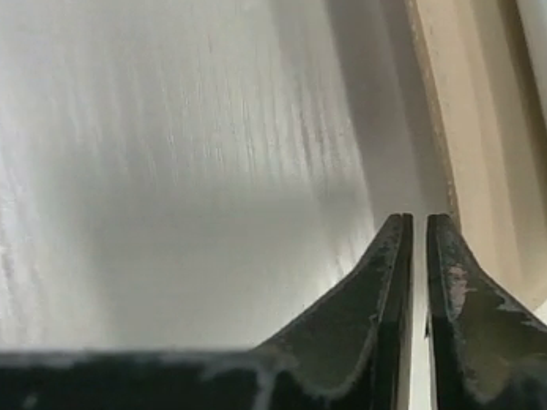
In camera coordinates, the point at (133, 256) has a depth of 16 cm.
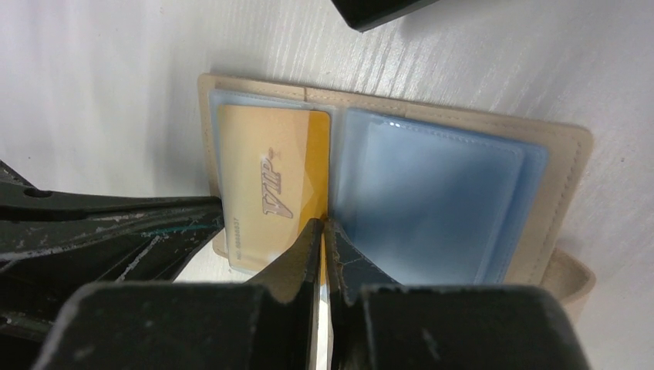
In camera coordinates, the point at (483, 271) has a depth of 13 cm.
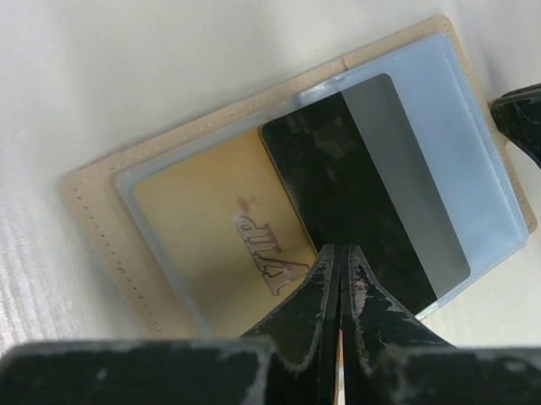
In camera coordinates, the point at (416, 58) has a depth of 17 cm.
